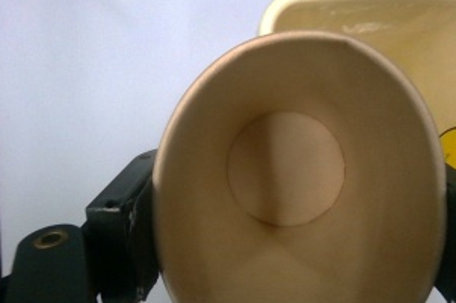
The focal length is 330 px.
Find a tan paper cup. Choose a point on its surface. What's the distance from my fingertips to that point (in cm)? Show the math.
Where the fingertips would meet: at (276, 172), depth ≈ 11.2 cm
Tan paper cup: at (301, 192), depth ≈ 14.3 cm
Ahead = object depth − fingertip depth = 14.3 − 11.2 = 3.1 cm
Right of the fingertips ≈ 1.3 cm
Down from the fingertips ≈ 1.0 cm
Straight-line distance = √(ahead² + right² + down²) = √(3.1² + 1.3² + 1.0²) = 3.5 cm
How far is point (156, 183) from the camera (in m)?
0.071
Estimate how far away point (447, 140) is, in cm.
24.5
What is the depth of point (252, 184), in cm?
14.2
